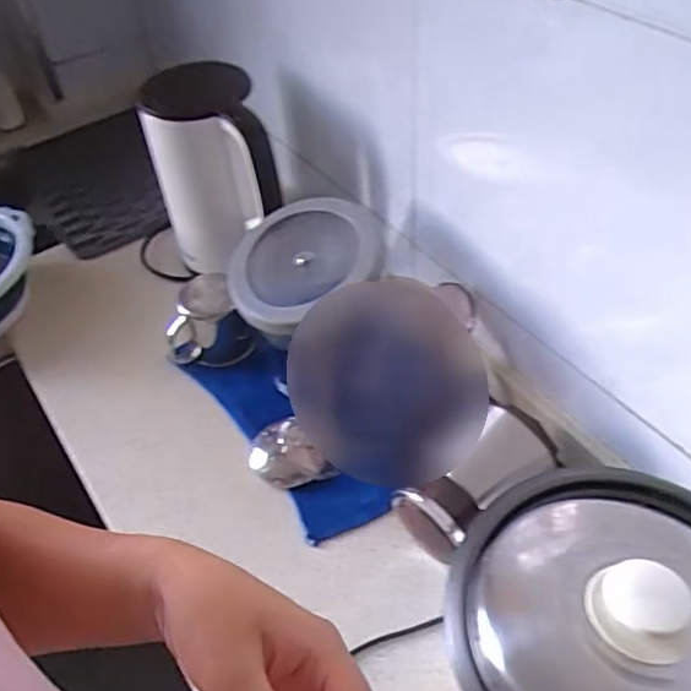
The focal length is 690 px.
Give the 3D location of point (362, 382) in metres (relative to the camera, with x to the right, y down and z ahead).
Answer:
(0.015, 0.035, 0.641)

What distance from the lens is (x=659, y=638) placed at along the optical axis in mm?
417

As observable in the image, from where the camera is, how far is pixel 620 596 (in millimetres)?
429

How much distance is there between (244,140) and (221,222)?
115 millimetres

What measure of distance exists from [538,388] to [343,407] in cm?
19.4

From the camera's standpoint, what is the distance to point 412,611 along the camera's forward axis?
588mm

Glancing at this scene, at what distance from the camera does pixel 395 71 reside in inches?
29.19

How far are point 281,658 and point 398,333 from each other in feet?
1.235

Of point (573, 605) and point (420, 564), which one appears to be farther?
point (420, 564)

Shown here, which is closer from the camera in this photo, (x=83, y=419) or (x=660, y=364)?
(x=660, y=364)

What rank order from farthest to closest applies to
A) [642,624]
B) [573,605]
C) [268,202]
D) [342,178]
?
[342,178] → [268,202] → [573,605] → [642,624]

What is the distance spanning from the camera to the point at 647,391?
0.562 metres

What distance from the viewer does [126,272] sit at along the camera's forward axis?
90.9 cm

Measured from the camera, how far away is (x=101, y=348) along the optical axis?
84.3 cm

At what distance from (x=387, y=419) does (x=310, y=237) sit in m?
0.198

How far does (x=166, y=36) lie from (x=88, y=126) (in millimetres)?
233

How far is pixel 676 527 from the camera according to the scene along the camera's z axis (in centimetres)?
50.4

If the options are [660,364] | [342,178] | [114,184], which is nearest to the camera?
[660,364]

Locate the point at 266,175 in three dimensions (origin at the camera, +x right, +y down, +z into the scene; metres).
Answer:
(-0.084, -0.181, 0.731)

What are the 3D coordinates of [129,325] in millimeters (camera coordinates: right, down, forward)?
(-273, -26, 865)

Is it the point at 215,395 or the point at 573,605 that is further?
the point at 215,395

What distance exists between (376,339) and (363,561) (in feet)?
0.667

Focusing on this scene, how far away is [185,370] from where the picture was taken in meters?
0.786
